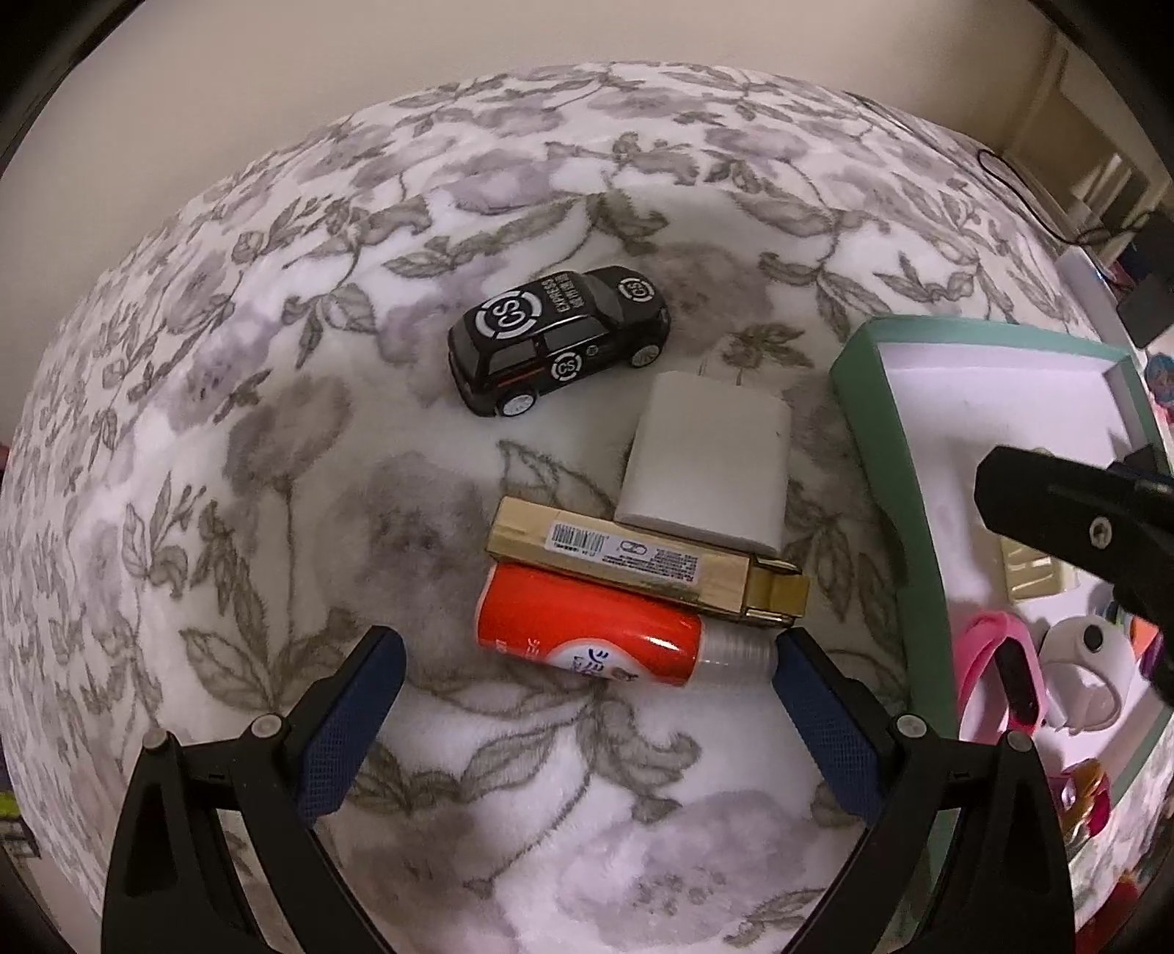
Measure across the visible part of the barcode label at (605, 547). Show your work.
Physical size ≈ 3.7 cm
Endpoints: (548, 533), (699, 572)
Apparent size = √((699 − 548)² + (572 − 533)²) = 156 px
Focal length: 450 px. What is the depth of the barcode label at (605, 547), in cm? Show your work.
Distance from the camera = focal length × physical size / apparent size = 450 × 3.7 / 156 = 10.7 cm
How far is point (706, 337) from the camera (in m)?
0.145
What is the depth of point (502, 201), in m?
0.167
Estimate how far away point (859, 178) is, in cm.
17.5
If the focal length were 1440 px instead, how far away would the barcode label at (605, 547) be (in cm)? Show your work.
Distance from the camera = focal length × physical size / apparent size = 1440 × 3.7 / 156 = 34.2 cm
